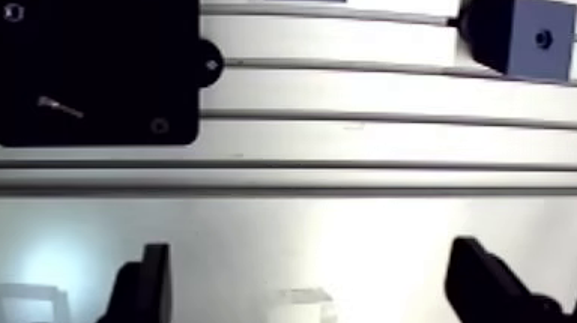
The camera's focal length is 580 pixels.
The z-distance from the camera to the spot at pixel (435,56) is 55.6 centimetres.
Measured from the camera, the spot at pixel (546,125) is 60.4 centimetres away.
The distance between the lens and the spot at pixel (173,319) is 60.3 centimetres.
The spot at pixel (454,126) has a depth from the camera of 58.5 centimetres.
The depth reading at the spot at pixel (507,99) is 58.3 centimetres.
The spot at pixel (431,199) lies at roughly 59.8 centimetres from the camera.
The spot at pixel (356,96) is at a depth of 55.8 centimetres.
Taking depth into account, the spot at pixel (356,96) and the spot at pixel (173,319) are 30.5 centimetres apart.
